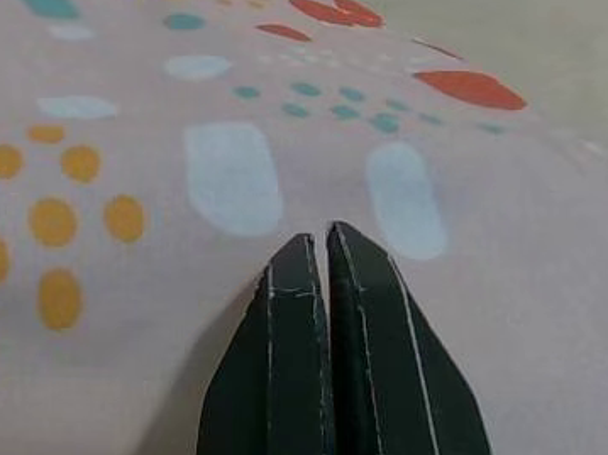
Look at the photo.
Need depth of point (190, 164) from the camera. About 0.122 m.
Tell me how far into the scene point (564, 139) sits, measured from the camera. Somewhere near 0.171 m.
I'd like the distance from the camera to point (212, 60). Looks like 0.182 m.
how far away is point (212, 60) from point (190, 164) It's about 0.069 m.
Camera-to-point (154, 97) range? Somewhere near 0.156 m.
